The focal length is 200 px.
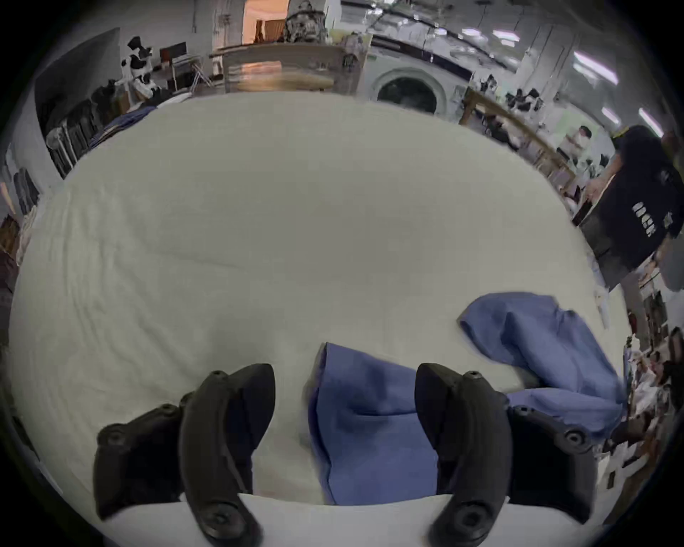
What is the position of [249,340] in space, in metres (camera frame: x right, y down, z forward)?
(-0.072, 0.052, 0.142)

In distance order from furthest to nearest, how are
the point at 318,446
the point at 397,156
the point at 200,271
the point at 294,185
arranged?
the point at 397,156, the point at 294,185, the point at 200,271, the point at 318,446

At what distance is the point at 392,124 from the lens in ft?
1.279

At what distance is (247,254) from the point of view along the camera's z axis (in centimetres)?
17.5

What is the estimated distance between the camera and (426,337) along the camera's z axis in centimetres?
16.8

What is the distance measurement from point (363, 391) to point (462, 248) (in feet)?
0.667

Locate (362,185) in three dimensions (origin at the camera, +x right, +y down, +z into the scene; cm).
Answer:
(2.6, -11.6, 24.8)

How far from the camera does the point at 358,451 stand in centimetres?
11.7

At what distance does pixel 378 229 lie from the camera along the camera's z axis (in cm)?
21.6

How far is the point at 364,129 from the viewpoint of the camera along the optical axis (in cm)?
34.5

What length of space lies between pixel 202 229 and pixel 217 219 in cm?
1.9

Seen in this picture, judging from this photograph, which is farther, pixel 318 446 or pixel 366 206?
pixel 366 206

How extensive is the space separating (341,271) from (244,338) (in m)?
0.101

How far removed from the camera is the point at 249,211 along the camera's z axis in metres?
0.197

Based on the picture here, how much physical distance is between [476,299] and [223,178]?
34.3cm

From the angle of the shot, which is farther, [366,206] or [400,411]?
[366,206]

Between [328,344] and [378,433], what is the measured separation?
8.4 centimetres

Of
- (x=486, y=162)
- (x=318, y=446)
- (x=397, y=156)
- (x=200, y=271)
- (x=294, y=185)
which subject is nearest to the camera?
(x=318, y=446)

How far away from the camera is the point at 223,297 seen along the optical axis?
0.500 ft

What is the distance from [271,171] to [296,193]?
59 mm

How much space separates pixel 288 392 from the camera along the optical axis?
0.131 meters

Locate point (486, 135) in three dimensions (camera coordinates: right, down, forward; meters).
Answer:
(2.799, -2.706, 2.666)

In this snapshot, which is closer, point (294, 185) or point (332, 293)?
point (332, 293)
